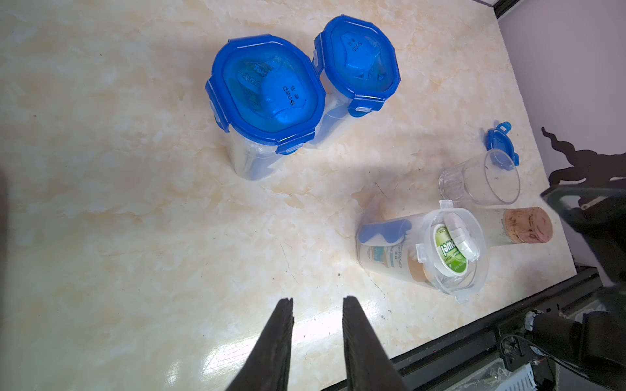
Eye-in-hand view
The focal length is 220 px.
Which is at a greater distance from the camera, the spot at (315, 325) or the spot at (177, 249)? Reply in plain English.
I think the spot at (315, 325).

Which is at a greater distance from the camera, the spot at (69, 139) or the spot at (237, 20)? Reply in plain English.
I think the spot at (237, 20).

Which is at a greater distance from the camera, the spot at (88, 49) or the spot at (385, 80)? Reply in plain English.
I think the spot at (88, 49).

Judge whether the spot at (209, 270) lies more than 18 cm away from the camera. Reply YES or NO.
YES.

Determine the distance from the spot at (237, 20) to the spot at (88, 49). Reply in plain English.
The distance is about 18.4 cm.

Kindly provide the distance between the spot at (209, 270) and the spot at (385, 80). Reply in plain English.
The distance is about 26.8 cm.

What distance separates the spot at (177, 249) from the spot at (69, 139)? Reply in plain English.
Around 15.2 cm, point to point.

